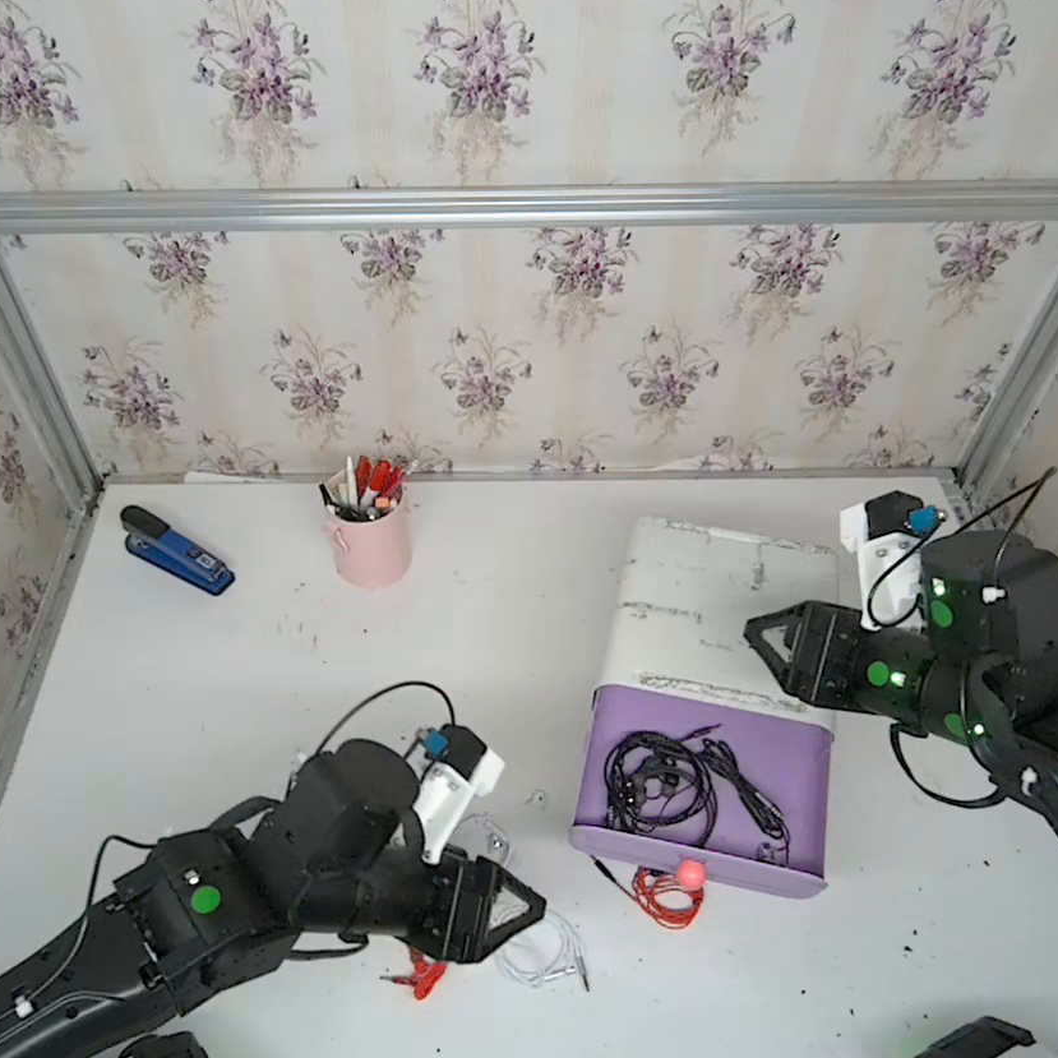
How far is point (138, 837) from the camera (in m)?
0.541
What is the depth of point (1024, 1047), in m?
0.652
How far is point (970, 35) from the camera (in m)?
0.874
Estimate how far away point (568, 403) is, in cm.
118.8
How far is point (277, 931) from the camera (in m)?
0.519
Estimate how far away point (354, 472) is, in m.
1.072
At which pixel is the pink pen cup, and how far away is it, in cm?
(368, 555), 112.3 cm
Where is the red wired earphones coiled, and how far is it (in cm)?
(674, 899), 88.0 cm
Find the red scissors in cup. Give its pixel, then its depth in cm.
(380, 477), 106.2 cm
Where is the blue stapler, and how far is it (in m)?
(151, 540), 1.118 m
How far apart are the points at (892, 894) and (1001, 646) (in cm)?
48.8
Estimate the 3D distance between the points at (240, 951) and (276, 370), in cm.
79.8
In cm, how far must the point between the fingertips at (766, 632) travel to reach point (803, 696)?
10.9
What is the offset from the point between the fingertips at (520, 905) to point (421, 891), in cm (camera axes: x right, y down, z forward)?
-6.6, -3.9, -8.1
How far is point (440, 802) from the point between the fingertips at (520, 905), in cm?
11.2
